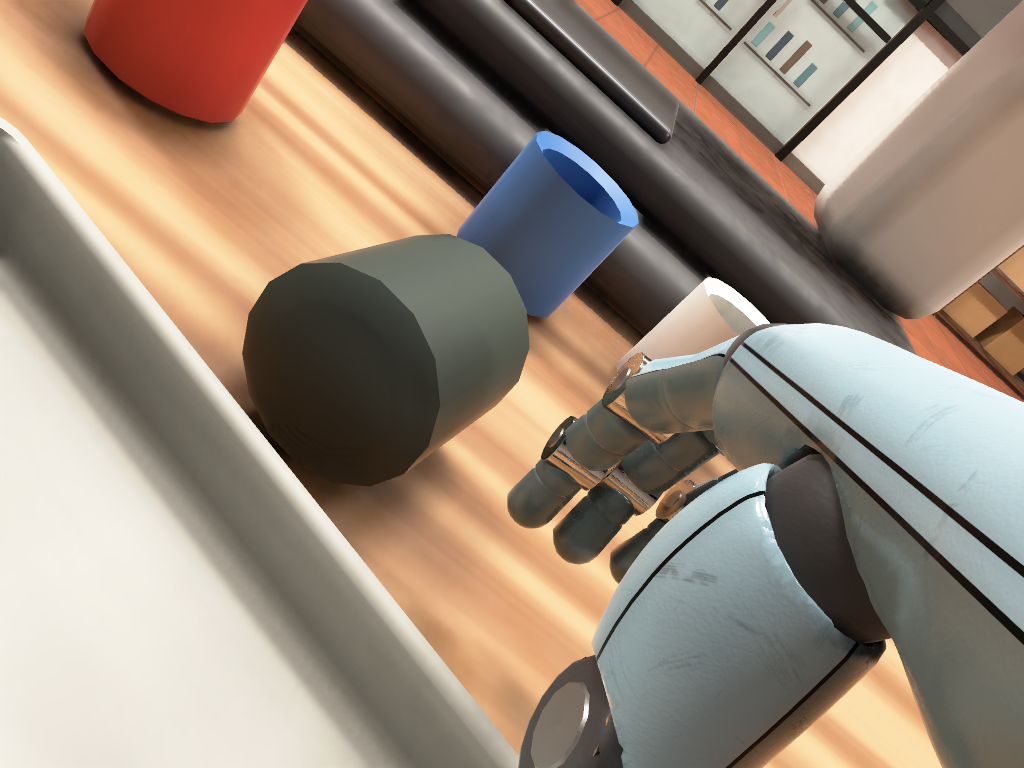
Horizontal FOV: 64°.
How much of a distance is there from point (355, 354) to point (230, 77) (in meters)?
0.181

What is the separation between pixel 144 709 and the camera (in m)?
0.183

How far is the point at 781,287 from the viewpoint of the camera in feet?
1.777

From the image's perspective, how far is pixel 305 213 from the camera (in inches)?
14.79

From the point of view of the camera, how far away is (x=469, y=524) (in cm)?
30.5

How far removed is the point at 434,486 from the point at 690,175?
1.069 ft

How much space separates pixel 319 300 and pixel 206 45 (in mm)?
163

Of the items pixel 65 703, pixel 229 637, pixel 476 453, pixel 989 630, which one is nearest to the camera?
pixel 989 630

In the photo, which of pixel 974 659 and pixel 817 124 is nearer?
pixel 974 659

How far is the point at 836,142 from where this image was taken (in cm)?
942.8

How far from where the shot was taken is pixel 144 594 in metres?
0.200

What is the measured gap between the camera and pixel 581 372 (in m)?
0.453

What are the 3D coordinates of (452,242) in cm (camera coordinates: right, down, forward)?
(-2.1, -5.0, 29.2)

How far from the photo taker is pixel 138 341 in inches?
8.79

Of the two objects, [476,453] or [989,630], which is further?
[476,453]

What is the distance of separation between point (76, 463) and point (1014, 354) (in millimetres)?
10789

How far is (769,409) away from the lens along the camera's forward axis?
0.123m

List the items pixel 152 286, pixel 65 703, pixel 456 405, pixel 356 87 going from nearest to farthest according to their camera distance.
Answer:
pixel 65 703 → pixel 456 405 → pixel 152 286 → pixel 356 87

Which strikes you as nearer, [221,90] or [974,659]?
[974,659]

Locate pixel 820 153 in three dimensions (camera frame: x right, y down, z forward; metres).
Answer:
(3.580, -2.675, 9.517)

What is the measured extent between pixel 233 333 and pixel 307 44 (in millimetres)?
293

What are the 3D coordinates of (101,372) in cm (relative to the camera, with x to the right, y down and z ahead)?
(-11.6, -0.3, 23.1)

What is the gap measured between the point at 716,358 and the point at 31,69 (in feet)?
0.972
